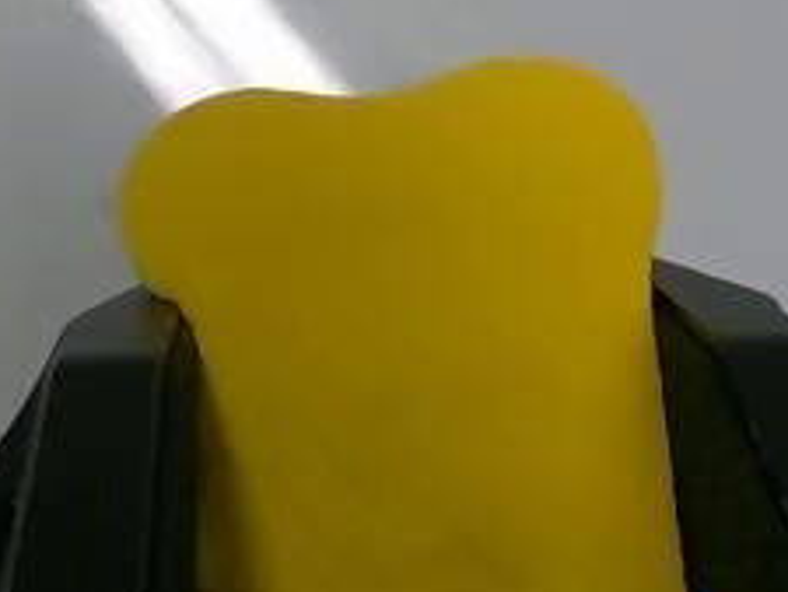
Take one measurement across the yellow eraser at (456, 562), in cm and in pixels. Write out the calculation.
Physical size ≈ 2.7 cm
Edge pixels: (238, 587), (676, 537)
Apparent size = √((676 - 238)² + (587 - 537)²) = 441 px
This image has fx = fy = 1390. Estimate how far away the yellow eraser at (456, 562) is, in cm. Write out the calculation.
Distance = focal length × physical size / apparent size = 1390 × 2.7 / 441 = 8.5 cm
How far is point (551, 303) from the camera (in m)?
0.09
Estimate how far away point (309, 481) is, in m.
0.09
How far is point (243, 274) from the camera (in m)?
0.09
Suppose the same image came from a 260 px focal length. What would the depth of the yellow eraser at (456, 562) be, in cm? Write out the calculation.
Distance = focal length × physical size / apparent size = 260 × 2.7 / 441 = 1.6 cm
